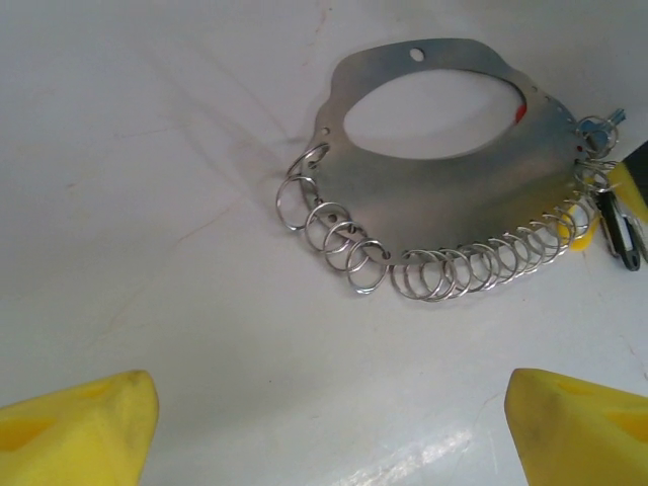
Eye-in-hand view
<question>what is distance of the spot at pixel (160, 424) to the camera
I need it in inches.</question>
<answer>~5.6 inches</answer>
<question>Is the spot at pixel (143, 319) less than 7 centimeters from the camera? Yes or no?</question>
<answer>No</answer>
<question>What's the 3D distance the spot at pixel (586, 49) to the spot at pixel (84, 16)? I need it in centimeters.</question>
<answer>~28.7 centimeters</answer>
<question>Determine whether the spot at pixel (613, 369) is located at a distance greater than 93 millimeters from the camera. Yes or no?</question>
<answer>Yes</answer>
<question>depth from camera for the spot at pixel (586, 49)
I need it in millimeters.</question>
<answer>~256 millimeters</answer>
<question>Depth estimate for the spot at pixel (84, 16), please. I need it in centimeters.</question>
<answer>~16.7 centimeters</answer>
